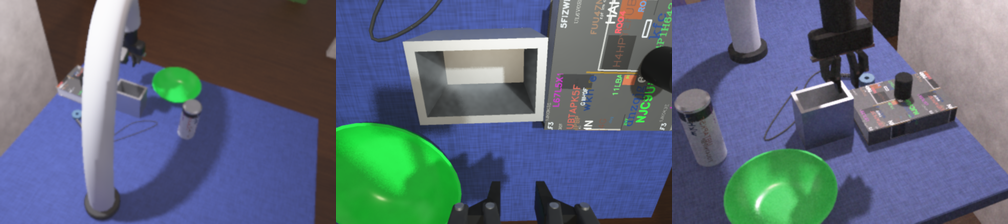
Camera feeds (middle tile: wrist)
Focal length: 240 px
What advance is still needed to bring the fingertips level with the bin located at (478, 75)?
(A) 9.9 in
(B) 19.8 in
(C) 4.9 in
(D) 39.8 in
C
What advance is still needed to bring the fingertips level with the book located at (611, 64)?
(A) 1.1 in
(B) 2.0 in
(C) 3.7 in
C
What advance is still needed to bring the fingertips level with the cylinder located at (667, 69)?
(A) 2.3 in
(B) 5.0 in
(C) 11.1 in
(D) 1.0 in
A
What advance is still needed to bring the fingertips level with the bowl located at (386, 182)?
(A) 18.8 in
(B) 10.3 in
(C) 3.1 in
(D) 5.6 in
D
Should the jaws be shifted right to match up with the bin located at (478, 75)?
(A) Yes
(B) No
B
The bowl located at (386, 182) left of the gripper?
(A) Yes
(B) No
A
